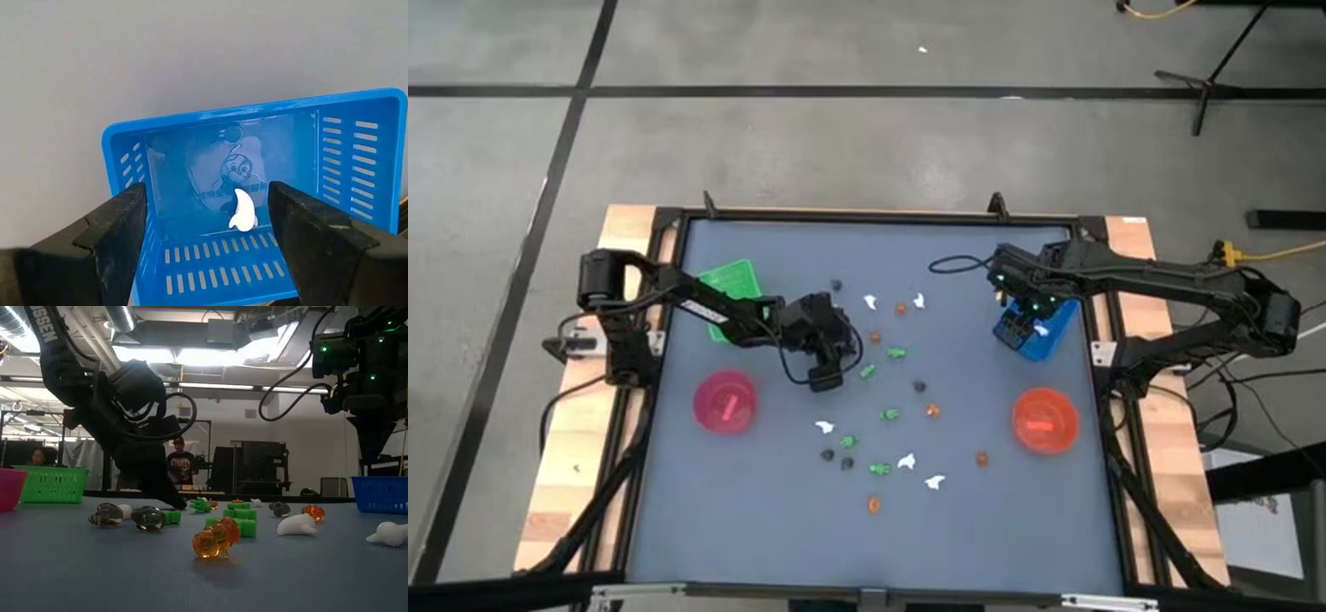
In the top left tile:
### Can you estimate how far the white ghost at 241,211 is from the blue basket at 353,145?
83 millimetres.

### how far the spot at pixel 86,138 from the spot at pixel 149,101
49 millimetres.

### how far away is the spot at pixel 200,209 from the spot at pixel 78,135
100 millimetres.

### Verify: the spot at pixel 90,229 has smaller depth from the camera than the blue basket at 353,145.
Yes.

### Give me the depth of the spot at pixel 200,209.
203 millimetres.

